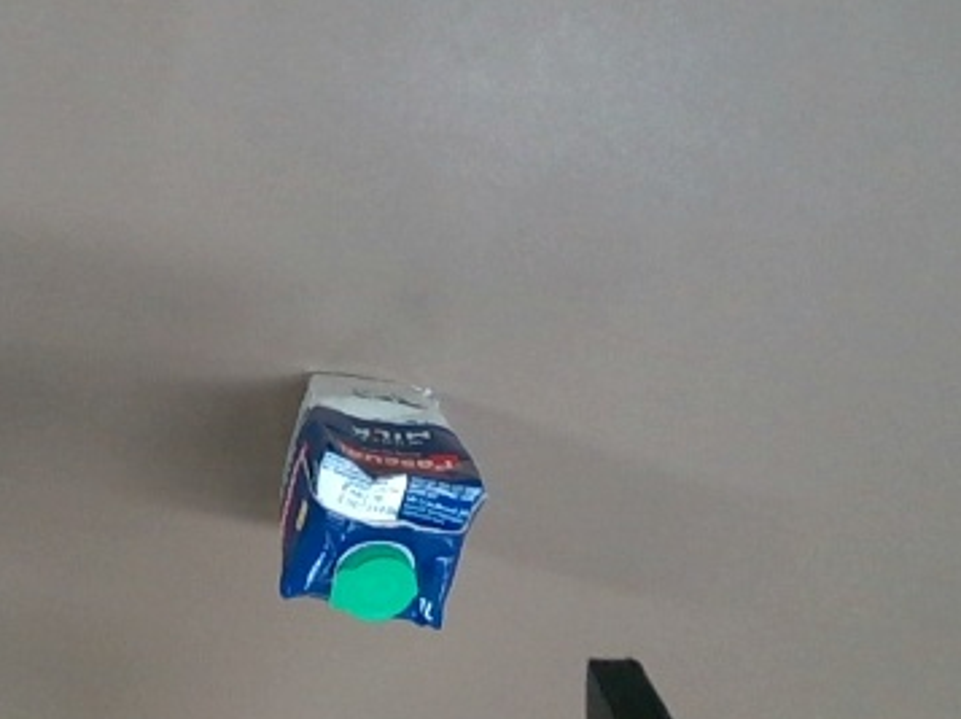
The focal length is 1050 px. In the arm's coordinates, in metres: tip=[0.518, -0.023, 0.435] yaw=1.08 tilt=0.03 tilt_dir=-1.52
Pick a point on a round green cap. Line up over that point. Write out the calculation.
Round green cap: pixel (375, 585)
Where the gripper would land: (340, 304)
Error right in the picture ~ 0.018 m
Error up in the picture ~ -0.086 m
Picture right, in the arm's axes = (cos(yaw), sin(yaw)) = (cos(1.08), sin(1.08)) = (0.471, 0.882)
Picture up, in the arm's axes = (-sin(yaw), cos(yaw)) = (-0.882, 0.471)
Move = error right * picture right + error up * picture up = 0.018 * (0.471, 0.882) + (-0.086) * (-0.882, 0.471) = (0.084, -0.025) m
New position = tip + move = (0.518, -0.023) + (0.084, -0.025) = (0.602, -0.048) m
Distance to move = sqrt(0.084**2 + (-0.025)**2) = 0.088 m
Lined up to begin with (within 0.02 m)? 0.088 >= 0.02, so no
